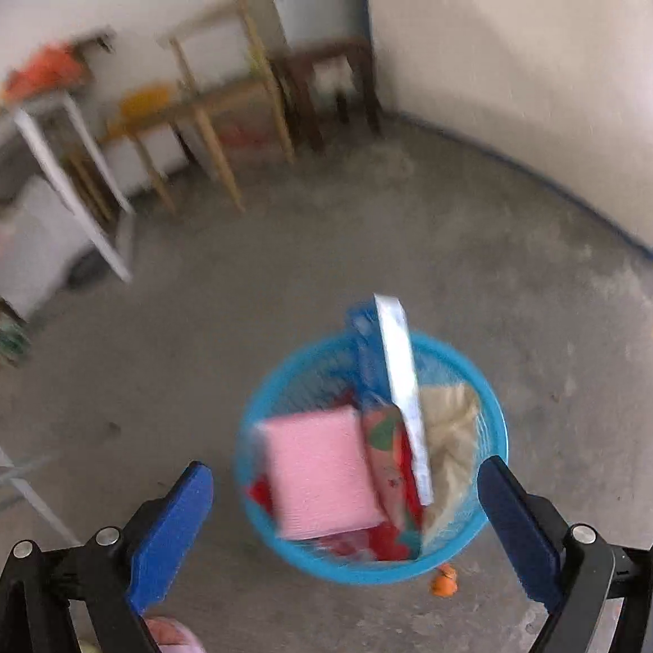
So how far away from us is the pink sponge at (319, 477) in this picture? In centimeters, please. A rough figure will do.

26 centimeters.

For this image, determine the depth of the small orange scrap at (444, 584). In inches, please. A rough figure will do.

14 inches.

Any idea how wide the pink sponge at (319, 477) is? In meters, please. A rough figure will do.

0.08 meters.

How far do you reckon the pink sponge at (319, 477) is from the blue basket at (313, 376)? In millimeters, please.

129 millimeters.

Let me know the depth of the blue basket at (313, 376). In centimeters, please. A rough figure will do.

36 centimeters.

